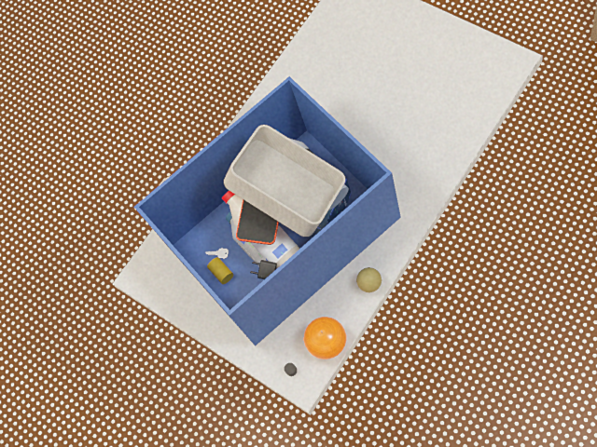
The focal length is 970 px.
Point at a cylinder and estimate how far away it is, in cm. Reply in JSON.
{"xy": [220, 270], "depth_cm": 199.1}
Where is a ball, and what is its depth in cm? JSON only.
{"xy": [368, 279], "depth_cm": 191.3}
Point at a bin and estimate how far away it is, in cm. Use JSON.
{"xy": [284, 181], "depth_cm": 186.0}
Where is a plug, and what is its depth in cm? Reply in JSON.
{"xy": [265, 268], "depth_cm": 188.4}
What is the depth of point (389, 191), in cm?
185.9
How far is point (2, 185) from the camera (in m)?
3.168
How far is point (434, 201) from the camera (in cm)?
200.4
